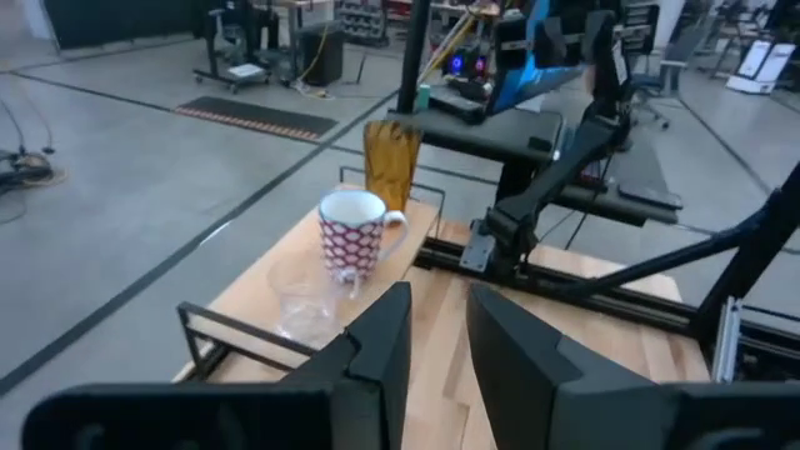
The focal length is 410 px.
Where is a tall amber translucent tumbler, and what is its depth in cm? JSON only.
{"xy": [393, 139], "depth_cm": 61.2}
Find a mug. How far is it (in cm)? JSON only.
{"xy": [356, 214], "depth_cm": 50.5}
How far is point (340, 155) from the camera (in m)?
3.296
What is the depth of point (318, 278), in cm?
55.3
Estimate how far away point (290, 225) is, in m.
2.427
